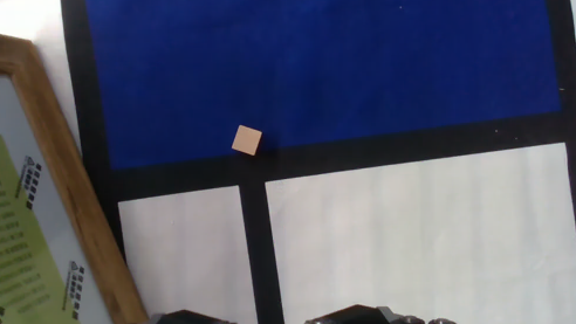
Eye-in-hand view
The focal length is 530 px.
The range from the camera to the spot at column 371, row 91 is 43 centimeters.
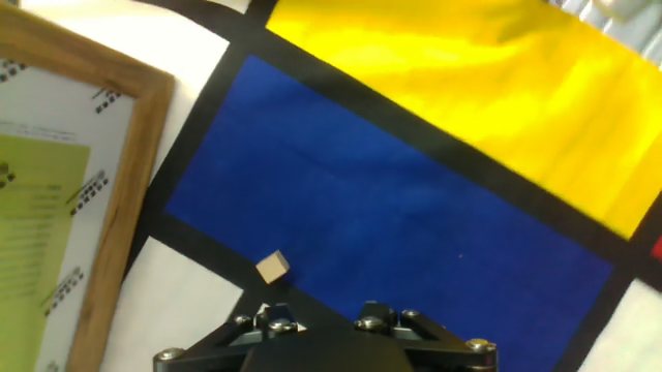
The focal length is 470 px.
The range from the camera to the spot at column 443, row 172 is 41 centimeters.
